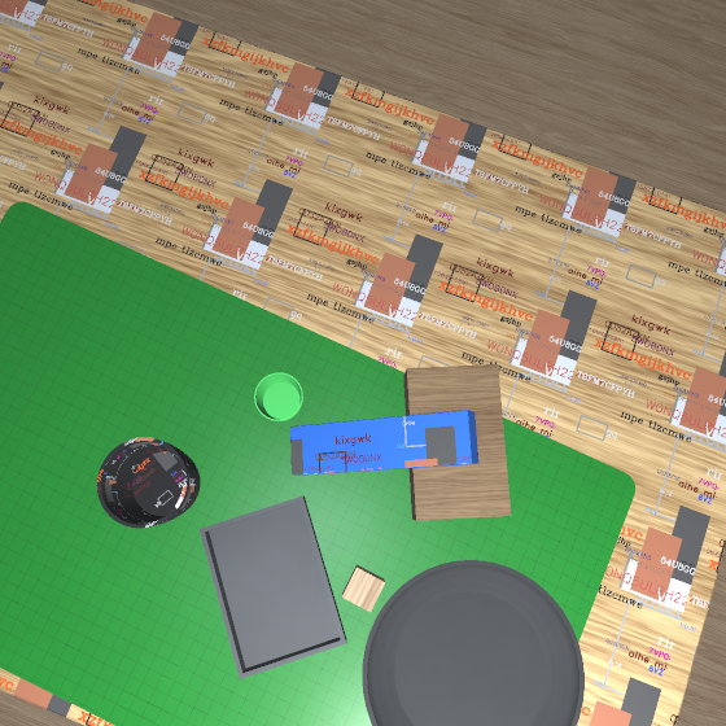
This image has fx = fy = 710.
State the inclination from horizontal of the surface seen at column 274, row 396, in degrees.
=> 1
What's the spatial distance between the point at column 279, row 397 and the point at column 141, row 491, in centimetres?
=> 16
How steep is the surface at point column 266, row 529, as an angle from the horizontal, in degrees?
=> 0
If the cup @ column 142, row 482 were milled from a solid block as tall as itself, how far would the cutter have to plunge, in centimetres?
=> 7
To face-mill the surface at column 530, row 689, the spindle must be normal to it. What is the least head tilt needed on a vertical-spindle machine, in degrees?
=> 0
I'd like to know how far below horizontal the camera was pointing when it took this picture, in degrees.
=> 79
